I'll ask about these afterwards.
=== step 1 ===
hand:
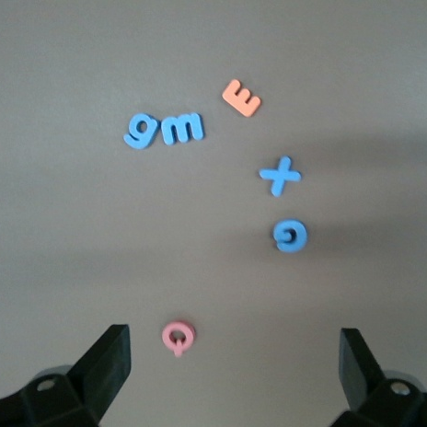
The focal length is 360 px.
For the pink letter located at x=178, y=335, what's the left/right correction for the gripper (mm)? Maybe 74 mm to the left.
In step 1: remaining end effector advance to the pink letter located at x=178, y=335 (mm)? The pink letter located at x=178, y=335 is 206 mm ahead.
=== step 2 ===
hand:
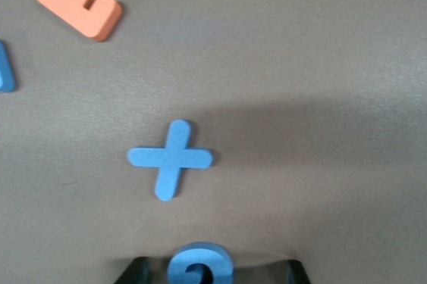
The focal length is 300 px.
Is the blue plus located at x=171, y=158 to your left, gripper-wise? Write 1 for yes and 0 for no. 1
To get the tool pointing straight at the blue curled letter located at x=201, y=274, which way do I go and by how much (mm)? Go 7 mm to the left and 12 mm up.
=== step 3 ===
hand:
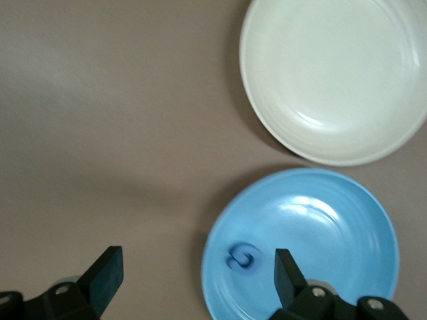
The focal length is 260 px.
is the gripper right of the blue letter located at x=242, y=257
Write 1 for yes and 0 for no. 0
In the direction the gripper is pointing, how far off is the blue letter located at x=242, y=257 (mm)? Roughly 90 mm ahead of the tips.
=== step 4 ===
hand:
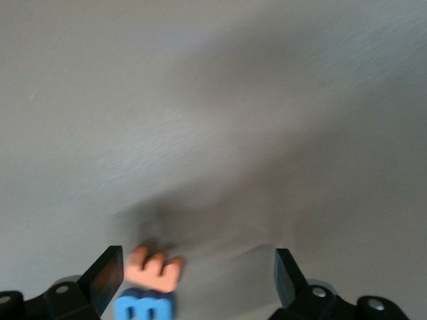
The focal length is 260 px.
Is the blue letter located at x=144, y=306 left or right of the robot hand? My answer: left.
